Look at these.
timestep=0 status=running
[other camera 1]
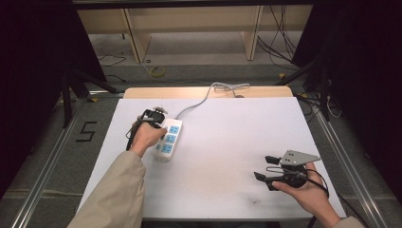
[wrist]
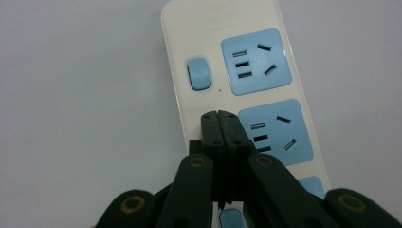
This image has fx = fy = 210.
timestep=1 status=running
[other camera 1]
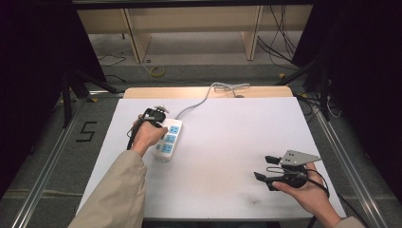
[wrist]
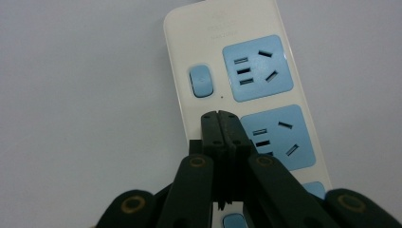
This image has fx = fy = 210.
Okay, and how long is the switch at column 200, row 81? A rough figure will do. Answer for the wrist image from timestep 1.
2 cm
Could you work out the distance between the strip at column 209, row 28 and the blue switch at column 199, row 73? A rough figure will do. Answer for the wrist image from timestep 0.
3 cm
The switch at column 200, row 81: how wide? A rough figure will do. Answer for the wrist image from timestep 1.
1 cm
